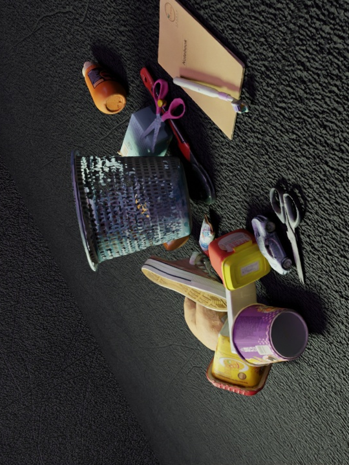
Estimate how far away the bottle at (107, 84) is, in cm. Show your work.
Edges: (89, 60), (112, 114)
True size across the line of sight ≈ 12.0 cm
Size in pixels = √((112 − 89)² + (114 − 60)²) = 59 px
Focal length ≈ 590 px
Depth = focal length × true size / size in pixels = 590 × 12.0 / 59 = 120.0 cm
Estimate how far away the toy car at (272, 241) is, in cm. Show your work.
Edges: (257, 215), (284, 275)
True size across the line of sight ≈ 10.4 cm
Size in pixels = √((284 − 257)² + (275 − 215)²) = 66 px
Depth = focal length × true size / size in pixels = 590 × 10.4 / 66 = 93.0 cm
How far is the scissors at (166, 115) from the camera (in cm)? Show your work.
Edges: (162, 79), (153, 151)
True size across the line of sight ≈ 12.9 cm
Size in pixels = √((162 − 153)² + (151 − 79)²) = 73 px
Depth = focal length × true size / size in pixels = 590 × 12.9 / 73 = 104.3 cm
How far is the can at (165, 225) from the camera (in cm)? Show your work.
Edges: (186, 196), (166, 250)
True size across the line of sight ≈ 12.3 cm
Size in pixels = √((186 − 166)² + (250 − 196)²) = 58 px
Depth = focal length × true size / size in pixels = 590 × 12.3 / 58 = 125.1 cm
